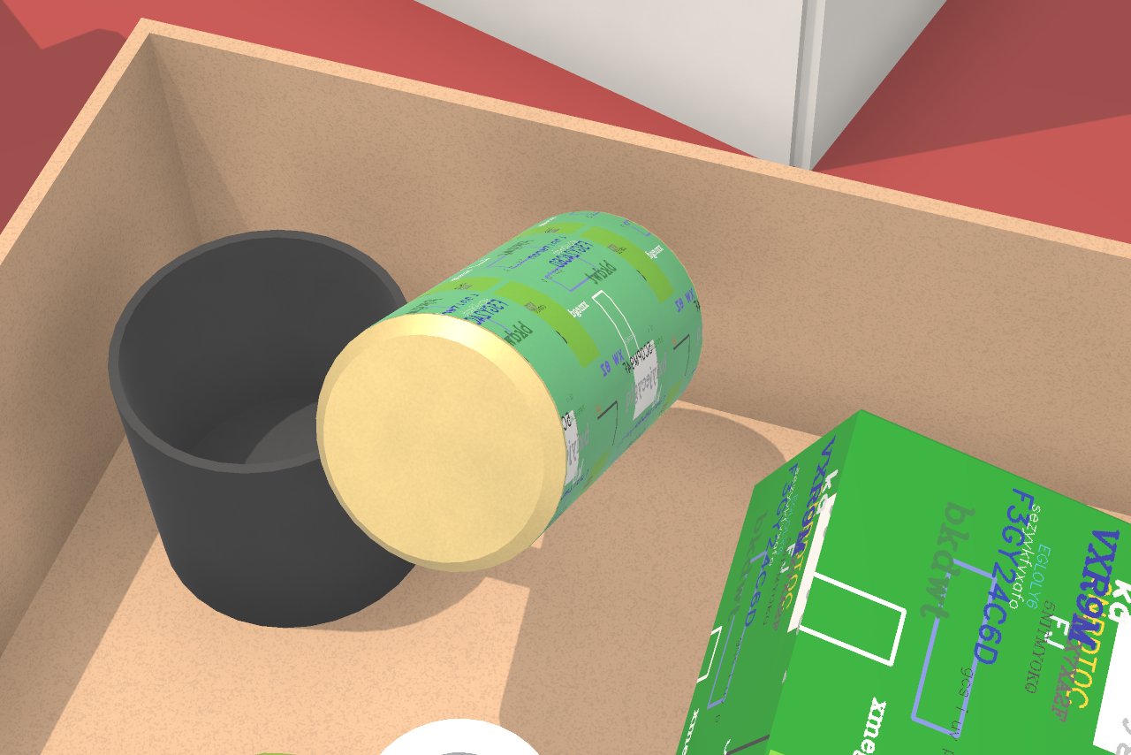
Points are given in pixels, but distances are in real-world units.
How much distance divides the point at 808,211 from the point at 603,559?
131 millimetres

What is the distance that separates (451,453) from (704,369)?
0.596 ft

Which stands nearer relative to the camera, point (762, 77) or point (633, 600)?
point (633, 600)

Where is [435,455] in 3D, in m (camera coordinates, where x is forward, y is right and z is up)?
(0.511, -0.031, -0.019)

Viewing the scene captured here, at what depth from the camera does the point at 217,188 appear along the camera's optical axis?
68.5cm

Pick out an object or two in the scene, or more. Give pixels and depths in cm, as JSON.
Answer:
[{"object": "can", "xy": [507, 390], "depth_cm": 49.9}]

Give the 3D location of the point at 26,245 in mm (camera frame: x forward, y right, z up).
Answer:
(593, -151, 37)

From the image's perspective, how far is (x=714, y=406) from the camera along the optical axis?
0.688 m

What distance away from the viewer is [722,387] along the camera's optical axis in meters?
0.679

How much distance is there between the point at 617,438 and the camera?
0.543 meters

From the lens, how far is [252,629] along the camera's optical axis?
646 mm

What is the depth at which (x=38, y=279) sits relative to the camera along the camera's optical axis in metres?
0.605

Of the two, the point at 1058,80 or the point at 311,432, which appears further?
the point at 1058,80

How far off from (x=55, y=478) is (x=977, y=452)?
0.935 ft

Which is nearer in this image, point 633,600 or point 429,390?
point 429,390

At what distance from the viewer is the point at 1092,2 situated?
2.631 ft

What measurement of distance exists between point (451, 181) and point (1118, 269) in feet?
0.651

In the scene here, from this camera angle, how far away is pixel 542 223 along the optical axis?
0.602 meters
